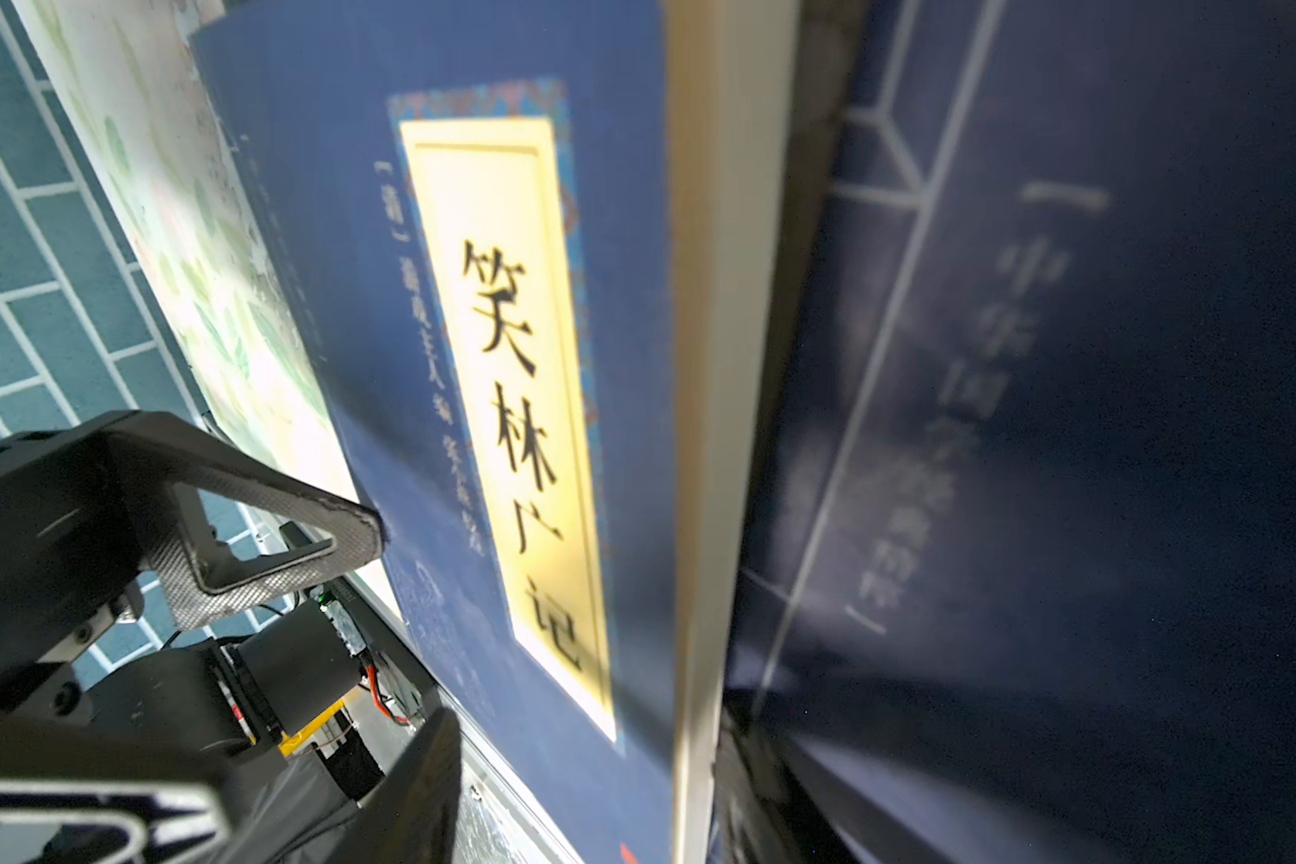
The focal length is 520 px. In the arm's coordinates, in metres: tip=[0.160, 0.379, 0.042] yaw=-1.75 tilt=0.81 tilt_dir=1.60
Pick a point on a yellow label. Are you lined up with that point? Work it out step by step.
Yellow label: at (486, 182)
Going straight down, the gripper lands at: (592, 710)
Gap right in the image ~ -0.017 m
Gap up in the image ~ 0.083 m
Image right, in the arm's axes = (cos(yaw), sin(yaw)) = (cos(-1.75), sin(-1.75)) = (-0.178, -0.984)
Image up, in the arm's axes = (-sin(yaw), cos(yaw)) = (0.984, -0.178)
Move = gap right * image right + gap up * image up = -0.017 * (-0.178, -0.984) + 0.083 * (0.984, -0.178) = (0.085, 0.002) m
New position = tip + move = (0.160, 0.379) + (0.085, 0.002) = (0.245, 0.381) m
Distance to move = sqrt(0.085**2 + 0.002**2) = 0.085 m
Lined up (within 0.02 m)? 0.085 >= 0.02, so no
